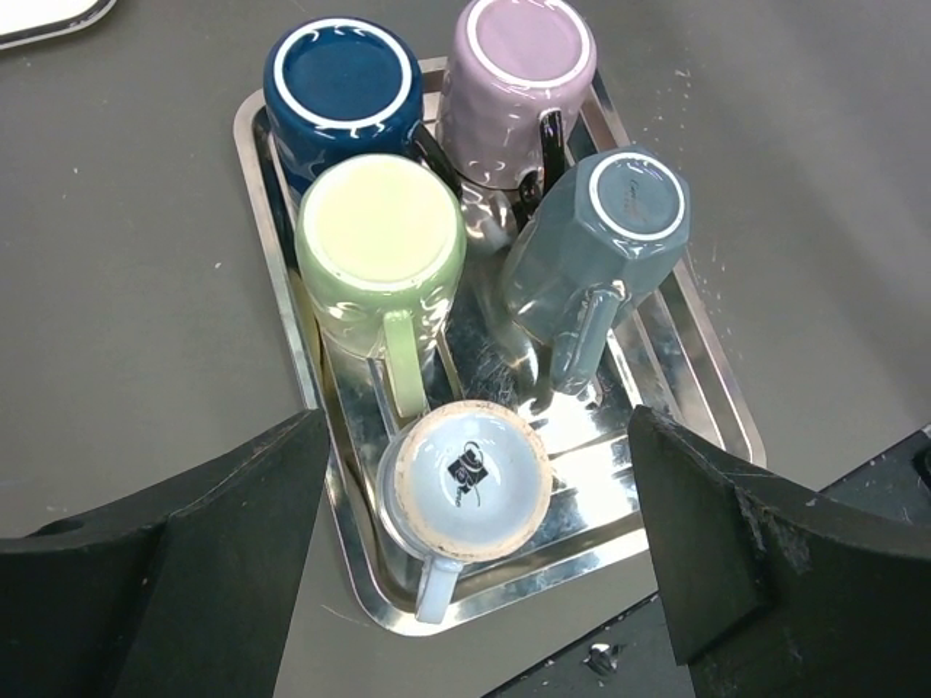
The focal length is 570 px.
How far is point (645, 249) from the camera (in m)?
0.261
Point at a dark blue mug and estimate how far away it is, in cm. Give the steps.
Pixel: (344, 80)
Endpoints: (276, 140), (422, 98)
Span in the image = √((422 − 276)² + (140 − 98)²) = 152 px
Physical span ≈ 8.1 cm
Depth = focal length × physical span / span in the image = 570 × 8.1 / 152 = 30.4 cm
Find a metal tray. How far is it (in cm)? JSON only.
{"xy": [664, 362], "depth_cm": 36.8}
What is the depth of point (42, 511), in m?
0.291
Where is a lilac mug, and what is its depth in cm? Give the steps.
Pixel: (521, 58)
Endpoints: (444, 79), (579, 109)
Span in the image = √((579 − 444)² + (109 − 79)²) = 138 px
Physical span ≈ 8.1 cm
Depth = focal length × physical span / span in the image = 570 × 8.1 / 138 = 33.5 cm
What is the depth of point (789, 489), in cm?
9.0
